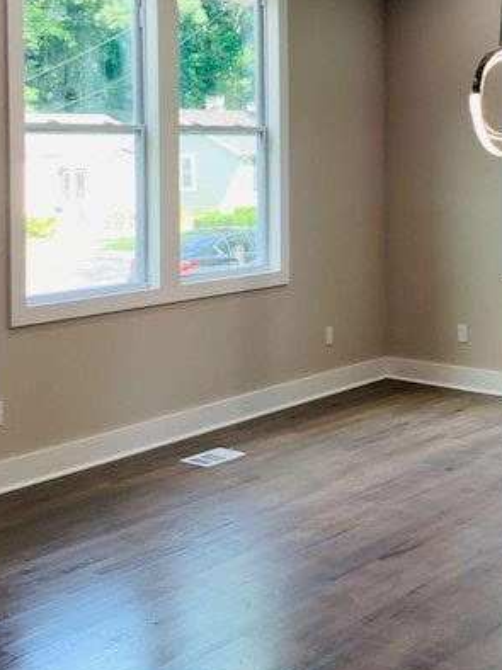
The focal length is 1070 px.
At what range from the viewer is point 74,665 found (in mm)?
3218

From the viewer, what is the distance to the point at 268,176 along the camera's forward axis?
6.13m

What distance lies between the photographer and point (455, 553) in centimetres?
400

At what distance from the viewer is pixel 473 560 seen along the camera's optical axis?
155 inches

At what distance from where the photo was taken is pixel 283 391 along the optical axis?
6.29 meters

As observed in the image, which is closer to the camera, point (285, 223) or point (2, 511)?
point (2, 511)

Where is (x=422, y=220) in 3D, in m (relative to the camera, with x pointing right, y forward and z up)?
(1.10, 6.78, 0.73)

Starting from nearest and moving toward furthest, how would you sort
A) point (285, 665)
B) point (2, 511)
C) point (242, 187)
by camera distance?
point (285, 665) < point (2, 511) < point (242, 187)

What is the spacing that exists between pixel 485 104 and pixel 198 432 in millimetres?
2631

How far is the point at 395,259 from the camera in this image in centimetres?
697

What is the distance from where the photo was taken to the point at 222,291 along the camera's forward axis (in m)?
5.82

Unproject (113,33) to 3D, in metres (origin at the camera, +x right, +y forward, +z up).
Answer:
(-0.68, 5.14, 1.48)

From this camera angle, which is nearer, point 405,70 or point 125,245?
point 125,245

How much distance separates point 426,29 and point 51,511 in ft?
12.5

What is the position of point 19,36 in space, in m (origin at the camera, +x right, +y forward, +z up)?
(-1.02, 4.63, 1.31)

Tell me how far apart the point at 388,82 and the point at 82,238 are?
2655 millimetres

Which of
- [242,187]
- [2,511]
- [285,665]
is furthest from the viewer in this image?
[242,187]

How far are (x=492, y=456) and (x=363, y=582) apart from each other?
5.43 ft

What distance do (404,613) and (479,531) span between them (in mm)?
811

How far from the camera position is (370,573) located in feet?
12.6

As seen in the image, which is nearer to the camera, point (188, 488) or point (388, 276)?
point (188, 488)

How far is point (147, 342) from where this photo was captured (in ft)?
17.8

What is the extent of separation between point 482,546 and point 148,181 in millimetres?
2455
